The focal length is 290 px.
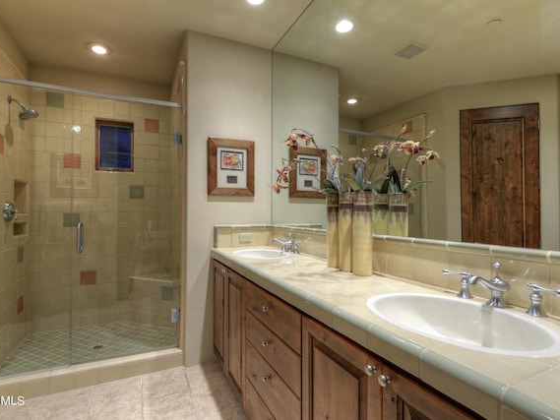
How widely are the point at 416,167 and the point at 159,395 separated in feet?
6.35

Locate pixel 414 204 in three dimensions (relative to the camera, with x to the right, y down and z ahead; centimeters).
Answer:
(57, -3, 125)

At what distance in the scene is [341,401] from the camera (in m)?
0.79

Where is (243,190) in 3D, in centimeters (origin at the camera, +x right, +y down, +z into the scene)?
(-29, -16, 226)

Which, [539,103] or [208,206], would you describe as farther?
[208,206]

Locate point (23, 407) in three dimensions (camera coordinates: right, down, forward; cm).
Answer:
(-150, 116, 162)

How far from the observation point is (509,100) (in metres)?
0.93

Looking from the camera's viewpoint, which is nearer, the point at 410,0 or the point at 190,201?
the point at 410,0

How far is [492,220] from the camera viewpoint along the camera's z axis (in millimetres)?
968

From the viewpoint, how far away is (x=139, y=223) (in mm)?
2624

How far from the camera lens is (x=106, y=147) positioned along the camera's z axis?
102 inches

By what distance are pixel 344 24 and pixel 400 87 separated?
66 cm

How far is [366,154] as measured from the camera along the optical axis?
4.80ft

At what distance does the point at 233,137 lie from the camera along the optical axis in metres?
2.23

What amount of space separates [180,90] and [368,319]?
89.1 inches

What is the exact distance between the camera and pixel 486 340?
0.83 meters

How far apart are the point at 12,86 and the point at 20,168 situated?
1.97 ft

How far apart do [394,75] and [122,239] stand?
2.50m

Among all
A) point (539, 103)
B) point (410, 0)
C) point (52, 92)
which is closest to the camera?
point (539, 103)

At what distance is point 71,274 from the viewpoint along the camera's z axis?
233 centimetres

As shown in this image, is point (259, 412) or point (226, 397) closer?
point (259, 412)

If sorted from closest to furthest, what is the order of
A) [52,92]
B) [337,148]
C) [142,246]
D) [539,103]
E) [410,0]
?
[539,103], [410,0], [337,148], [52,92], [142,246]

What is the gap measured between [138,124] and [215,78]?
0.88 metres
